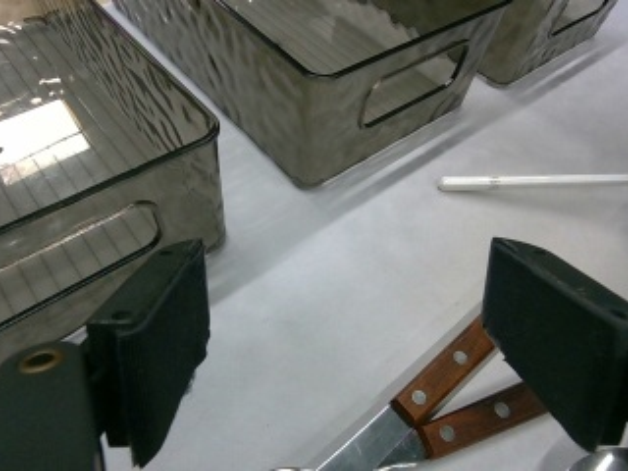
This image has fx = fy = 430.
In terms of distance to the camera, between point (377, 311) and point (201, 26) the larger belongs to point (201, 26).
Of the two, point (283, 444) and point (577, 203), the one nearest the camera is point (283, 444).
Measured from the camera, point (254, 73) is 22.3 centimeters away.
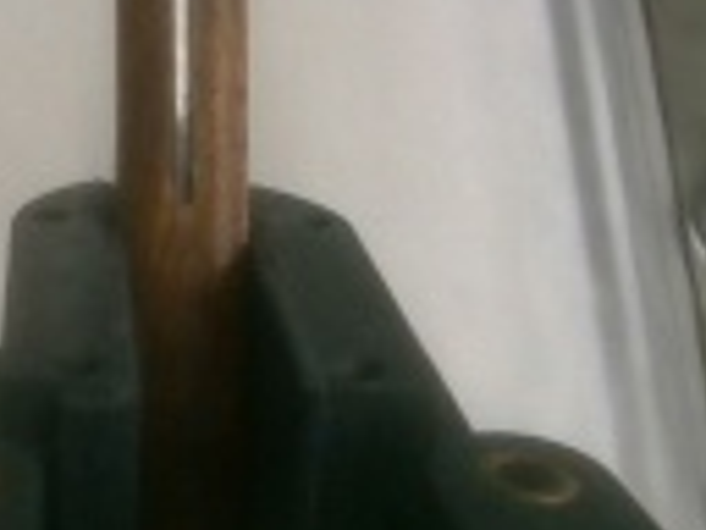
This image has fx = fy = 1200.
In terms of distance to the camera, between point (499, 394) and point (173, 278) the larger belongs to point (499, 394).
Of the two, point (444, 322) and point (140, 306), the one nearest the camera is point (140, 306).
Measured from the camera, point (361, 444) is 7.3 centimeters away.
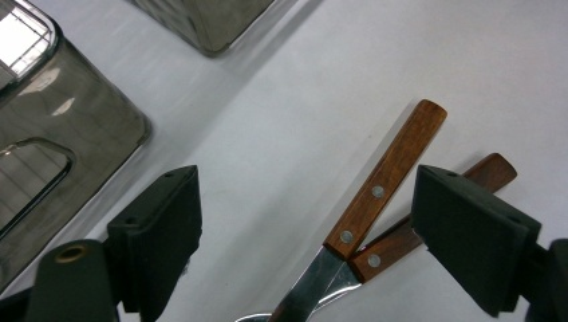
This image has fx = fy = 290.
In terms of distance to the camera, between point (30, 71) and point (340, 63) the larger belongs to point (340, 63).
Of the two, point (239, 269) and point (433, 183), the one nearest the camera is point (433, 183).
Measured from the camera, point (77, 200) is 14.3 centimeters away.
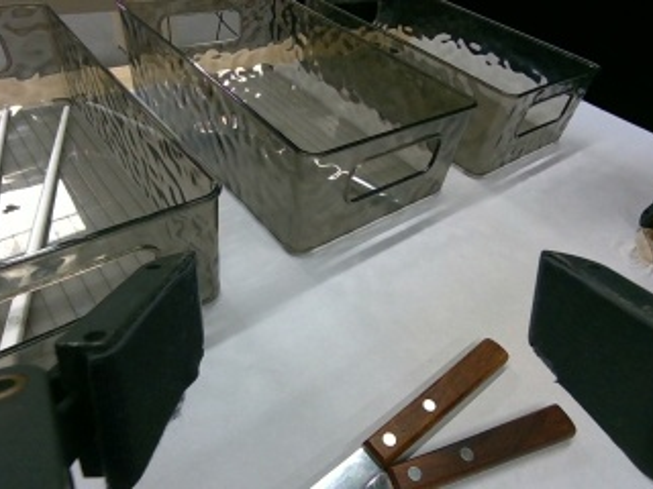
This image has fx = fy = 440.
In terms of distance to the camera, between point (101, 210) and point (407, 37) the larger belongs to point (407, 37).
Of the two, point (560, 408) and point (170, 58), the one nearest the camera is point (560, 408).
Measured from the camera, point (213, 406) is 20.6 centimeters away.
